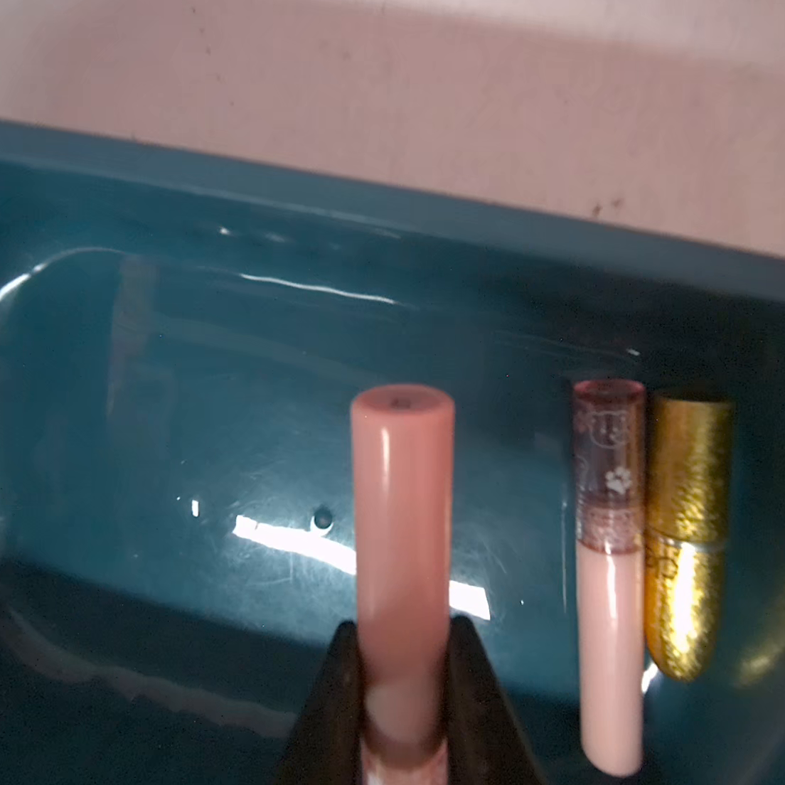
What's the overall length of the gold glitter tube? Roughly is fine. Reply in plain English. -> About 73 millimetres.
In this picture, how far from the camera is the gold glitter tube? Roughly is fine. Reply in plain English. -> Its depth is about 124 millimetres.
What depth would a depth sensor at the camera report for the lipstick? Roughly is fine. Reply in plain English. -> 78 millimetres.
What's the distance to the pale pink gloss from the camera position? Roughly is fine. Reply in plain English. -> Close to 132 millimetres.
